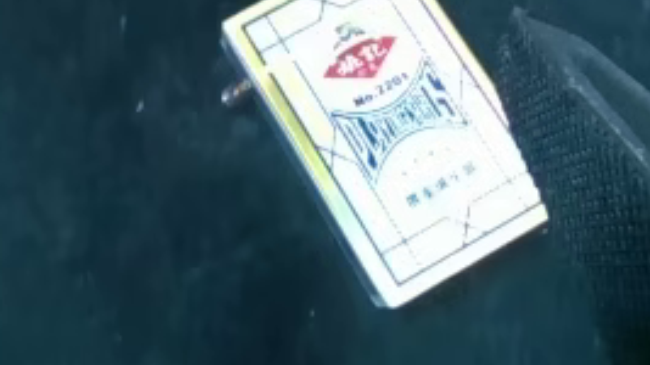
card box pixel: (388, 120)
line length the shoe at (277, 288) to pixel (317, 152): No shoe in view.
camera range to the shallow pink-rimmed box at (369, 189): Not in frame.
